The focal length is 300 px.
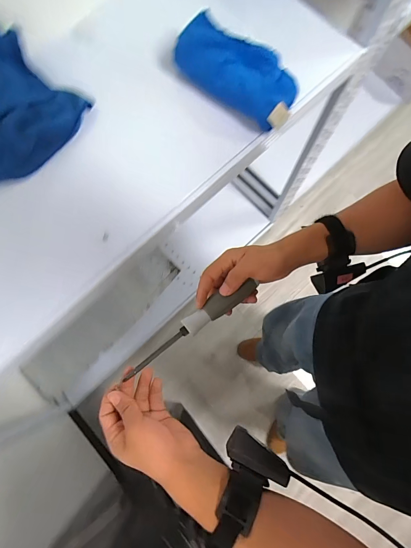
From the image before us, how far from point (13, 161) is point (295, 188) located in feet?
2.828

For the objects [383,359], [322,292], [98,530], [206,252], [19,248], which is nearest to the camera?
[383,359]

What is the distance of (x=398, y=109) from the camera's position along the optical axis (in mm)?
1436

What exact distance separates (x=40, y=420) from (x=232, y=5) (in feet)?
3.679

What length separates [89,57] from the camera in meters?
0.505

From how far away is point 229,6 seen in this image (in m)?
0.578

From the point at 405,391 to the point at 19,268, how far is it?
0.548 meters

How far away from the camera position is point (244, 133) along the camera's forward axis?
1.629 ft

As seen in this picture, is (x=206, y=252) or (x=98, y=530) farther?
(x=206, y=252)

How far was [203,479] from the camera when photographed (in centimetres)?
30.1

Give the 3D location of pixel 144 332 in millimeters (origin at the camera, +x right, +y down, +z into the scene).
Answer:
(-249, 238, 1226)

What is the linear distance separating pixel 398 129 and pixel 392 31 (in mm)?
1103

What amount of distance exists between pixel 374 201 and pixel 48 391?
45.39 inches

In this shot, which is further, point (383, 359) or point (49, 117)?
point (49, 117)

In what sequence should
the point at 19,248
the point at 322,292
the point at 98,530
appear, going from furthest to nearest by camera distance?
1. the point at 98,530
2. the point at 19,248
3. the point at 322,292

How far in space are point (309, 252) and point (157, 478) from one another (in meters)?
0.311

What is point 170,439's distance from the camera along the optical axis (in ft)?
1.044

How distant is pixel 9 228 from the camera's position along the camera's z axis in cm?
45.6

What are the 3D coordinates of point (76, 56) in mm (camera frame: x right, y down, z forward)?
(-221, -371, 511)

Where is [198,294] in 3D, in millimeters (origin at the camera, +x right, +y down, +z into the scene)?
(-8, 25, 371)

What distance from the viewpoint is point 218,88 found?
19.07 inches

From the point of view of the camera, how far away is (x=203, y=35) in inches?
18.08

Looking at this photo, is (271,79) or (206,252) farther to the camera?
(206,252)
